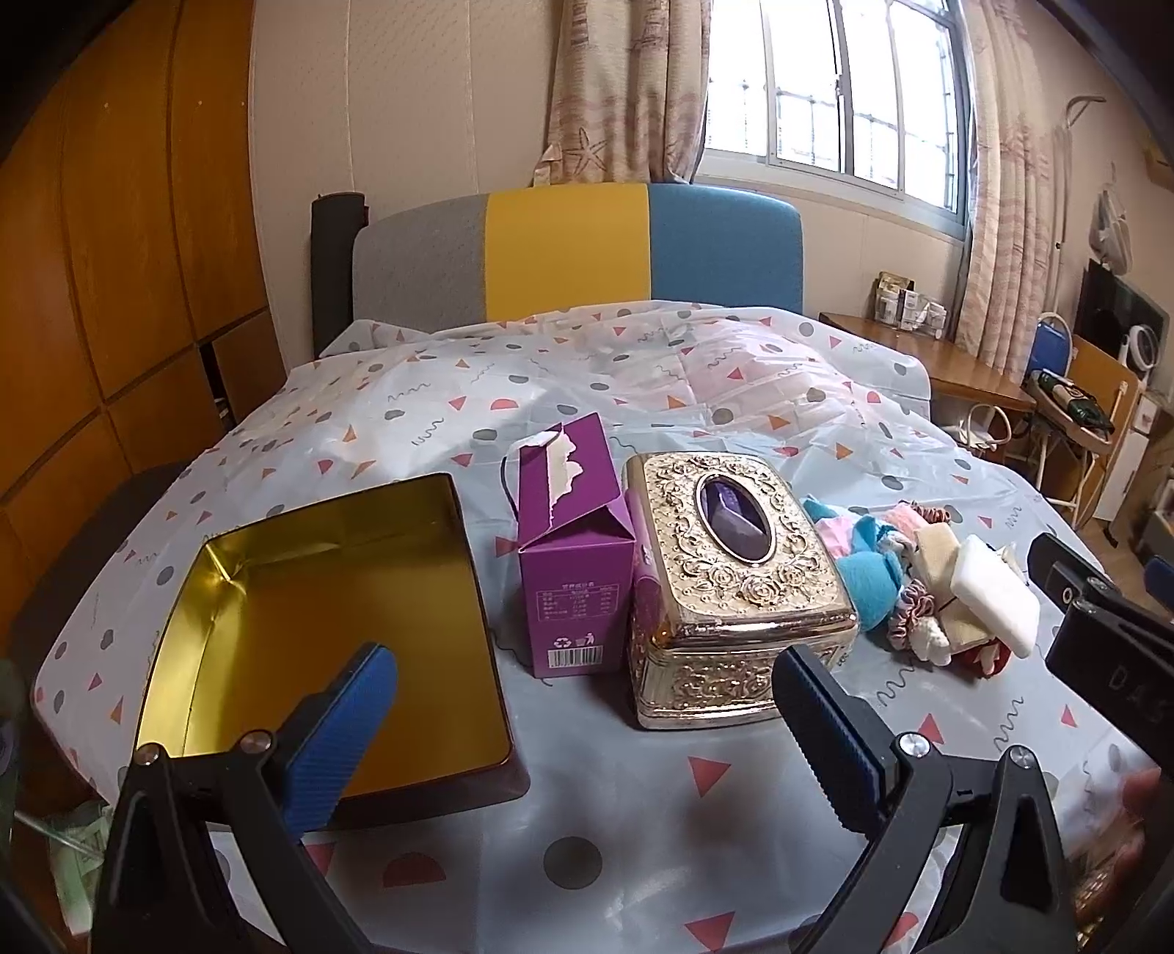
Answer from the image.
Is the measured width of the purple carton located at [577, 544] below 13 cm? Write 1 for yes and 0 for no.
1
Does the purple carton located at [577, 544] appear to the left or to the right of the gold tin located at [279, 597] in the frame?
right
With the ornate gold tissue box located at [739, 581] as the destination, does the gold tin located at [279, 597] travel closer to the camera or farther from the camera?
closer
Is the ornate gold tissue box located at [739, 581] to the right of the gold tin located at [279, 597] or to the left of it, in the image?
right
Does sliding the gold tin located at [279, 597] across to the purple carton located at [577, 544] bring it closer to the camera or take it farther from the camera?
closer
